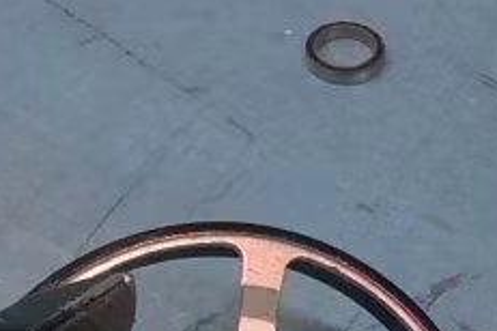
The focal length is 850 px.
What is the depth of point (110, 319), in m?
0.095
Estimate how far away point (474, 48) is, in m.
0.230
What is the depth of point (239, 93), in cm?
21.6
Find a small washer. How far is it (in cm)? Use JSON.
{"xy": [343, 31], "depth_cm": 23.0}
